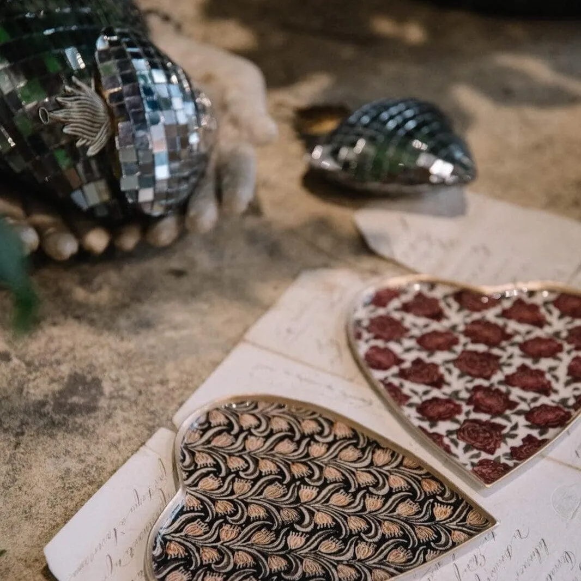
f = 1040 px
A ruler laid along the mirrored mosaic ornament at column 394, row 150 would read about 90 mm.
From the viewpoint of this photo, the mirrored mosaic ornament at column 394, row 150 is 580 mm away.
